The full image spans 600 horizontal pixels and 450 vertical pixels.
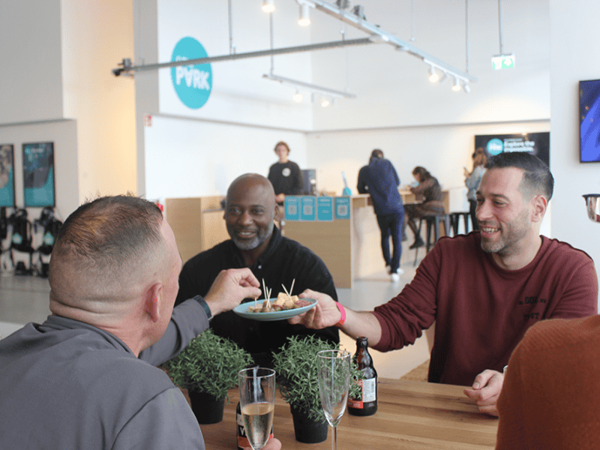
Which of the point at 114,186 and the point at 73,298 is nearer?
the point at 73,298

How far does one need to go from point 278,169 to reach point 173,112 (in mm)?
1770

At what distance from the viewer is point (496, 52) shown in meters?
11.2

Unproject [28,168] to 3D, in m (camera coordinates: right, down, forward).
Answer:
(-4.24, -0.88, 9.09)

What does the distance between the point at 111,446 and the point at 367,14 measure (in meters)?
12.0

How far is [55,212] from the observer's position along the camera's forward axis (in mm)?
8948

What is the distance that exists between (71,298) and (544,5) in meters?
11.9

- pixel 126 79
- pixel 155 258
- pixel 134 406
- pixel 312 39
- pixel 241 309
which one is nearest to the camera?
pixel 134 406

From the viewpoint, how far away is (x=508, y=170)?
217 cm

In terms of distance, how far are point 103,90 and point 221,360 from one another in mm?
8448

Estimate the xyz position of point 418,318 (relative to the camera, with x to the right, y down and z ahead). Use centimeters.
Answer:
(45, 35, 220)

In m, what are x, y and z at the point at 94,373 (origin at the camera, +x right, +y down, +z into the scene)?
(-0.29, 0.21, 0.82)

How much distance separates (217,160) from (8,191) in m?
3.40

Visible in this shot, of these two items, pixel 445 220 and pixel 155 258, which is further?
pixel 445 220

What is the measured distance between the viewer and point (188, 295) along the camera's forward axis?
8.11ft

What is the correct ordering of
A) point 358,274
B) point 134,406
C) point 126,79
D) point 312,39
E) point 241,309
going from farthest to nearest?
point 312,39 → point 126,79 → point 358,274 → point 241,309 → point 134,406

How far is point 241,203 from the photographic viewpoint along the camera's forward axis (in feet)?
8.21

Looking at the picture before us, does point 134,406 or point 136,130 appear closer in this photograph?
point 134,406

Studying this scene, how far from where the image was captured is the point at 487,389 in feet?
4.93

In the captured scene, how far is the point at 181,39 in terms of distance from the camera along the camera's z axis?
346 inches

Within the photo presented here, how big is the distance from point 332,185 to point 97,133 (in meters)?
5.76

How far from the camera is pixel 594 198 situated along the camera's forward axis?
0.95 metres

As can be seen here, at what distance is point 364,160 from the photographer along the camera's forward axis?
1266 centimetres
